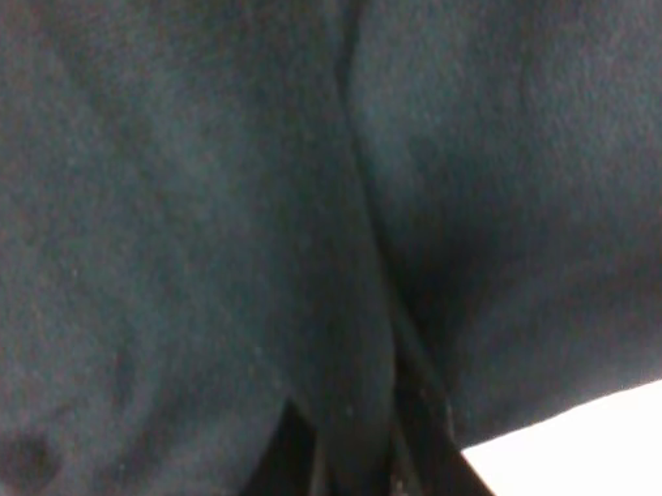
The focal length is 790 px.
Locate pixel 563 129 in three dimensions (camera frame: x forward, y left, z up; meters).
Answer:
(0.123, -0.036, 0.018)

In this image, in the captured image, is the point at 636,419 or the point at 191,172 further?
the point at 636,419

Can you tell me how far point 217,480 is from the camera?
148 mm

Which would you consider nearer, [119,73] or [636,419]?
[119,73]

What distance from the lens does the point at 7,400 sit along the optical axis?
0.445 feet

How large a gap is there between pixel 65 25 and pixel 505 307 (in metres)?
0.084

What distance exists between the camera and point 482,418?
15.2 cm

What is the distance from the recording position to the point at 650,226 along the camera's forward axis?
13.3 centimetres

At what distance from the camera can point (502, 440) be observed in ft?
0.519

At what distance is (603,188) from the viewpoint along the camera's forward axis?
0.128 metres

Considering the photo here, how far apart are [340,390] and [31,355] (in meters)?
0.055

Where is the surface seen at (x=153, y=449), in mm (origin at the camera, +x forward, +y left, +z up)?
(144, 32, -36)

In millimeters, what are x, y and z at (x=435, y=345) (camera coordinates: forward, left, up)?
(143, -19, -17)

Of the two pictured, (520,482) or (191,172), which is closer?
(191,172)

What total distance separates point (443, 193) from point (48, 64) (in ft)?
0.206

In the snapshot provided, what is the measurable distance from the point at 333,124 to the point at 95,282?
0.155 feet

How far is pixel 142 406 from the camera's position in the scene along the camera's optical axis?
0.141m

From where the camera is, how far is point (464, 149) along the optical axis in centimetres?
12.6

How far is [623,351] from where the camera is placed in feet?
0.484

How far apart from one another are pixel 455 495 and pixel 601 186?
0.061m

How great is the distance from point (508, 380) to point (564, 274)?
2.4 centimetres
